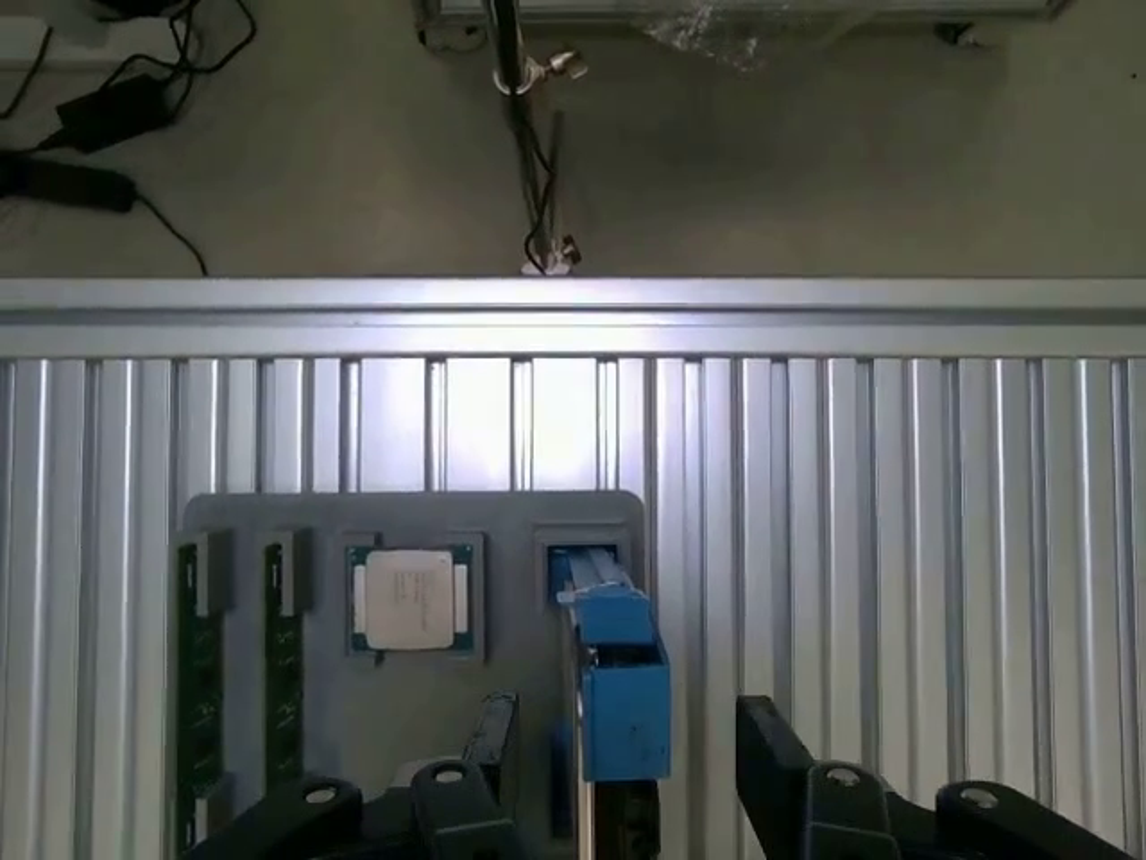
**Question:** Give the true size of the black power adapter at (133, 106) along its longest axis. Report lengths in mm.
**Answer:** It comes to about 196mm.

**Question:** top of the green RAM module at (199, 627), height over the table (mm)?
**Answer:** Its top is 28mm up.

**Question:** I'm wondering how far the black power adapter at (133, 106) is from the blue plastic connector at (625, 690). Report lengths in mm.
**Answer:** It comes to 1379mm.

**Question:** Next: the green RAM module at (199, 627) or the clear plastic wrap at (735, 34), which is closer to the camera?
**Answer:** I'd say the green RAM module.

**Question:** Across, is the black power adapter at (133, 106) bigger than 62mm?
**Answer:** Yes

